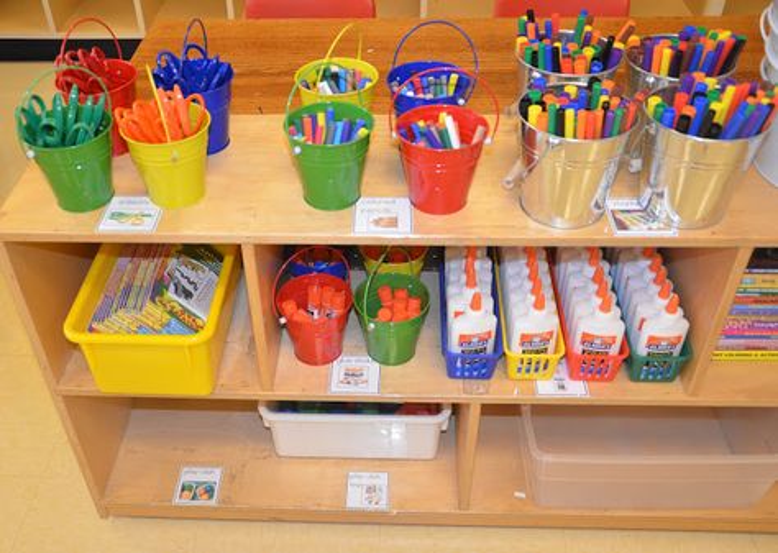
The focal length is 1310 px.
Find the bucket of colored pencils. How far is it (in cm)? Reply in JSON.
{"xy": [329, 150], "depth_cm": 164.3}
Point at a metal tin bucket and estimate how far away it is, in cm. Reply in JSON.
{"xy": [691, 173], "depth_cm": 162.8}
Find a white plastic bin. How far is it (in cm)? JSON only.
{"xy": [356, 434], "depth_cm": 209.3}
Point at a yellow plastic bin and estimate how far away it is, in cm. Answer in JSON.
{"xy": [153, 350], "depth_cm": 183.7}
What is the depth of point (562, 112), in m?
1.598
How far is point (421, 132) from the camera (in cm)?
169.1
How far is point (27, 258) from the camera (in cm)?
178.7
